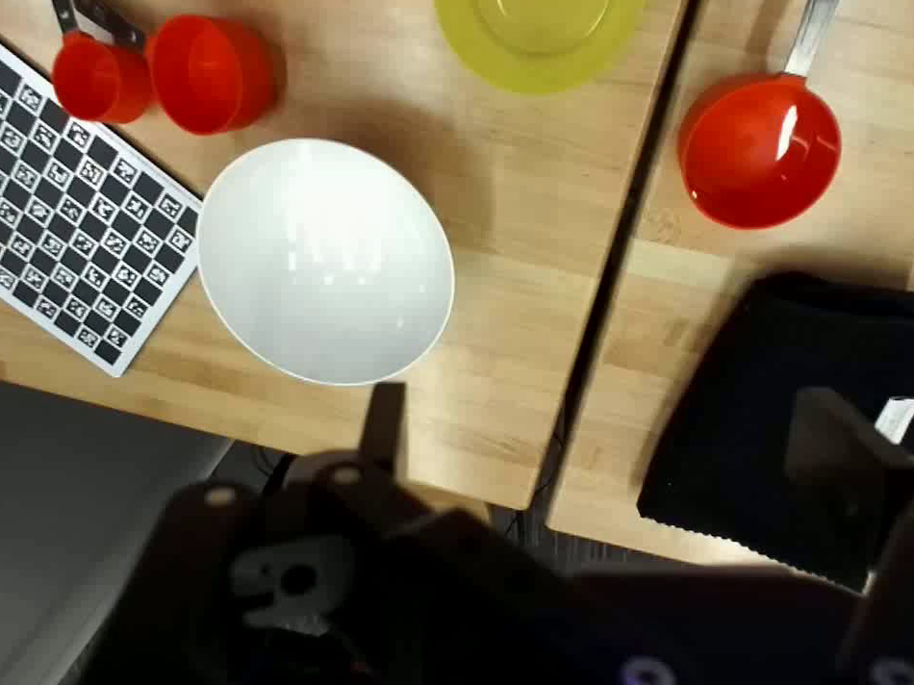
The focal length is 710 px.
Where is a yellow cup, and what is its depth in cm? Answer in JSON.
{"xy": [540, 40], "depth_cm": 44.3}
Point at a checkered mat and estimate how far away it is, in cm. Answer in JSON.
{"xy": [23, 178], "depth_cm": 54.5}
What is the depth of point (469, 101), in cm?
46.9
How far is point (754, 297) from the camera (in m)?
0.477
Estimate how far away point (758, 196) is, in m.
0.461
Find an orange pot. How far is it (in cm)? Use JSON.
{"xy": [757, 155], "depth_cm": 45.7}
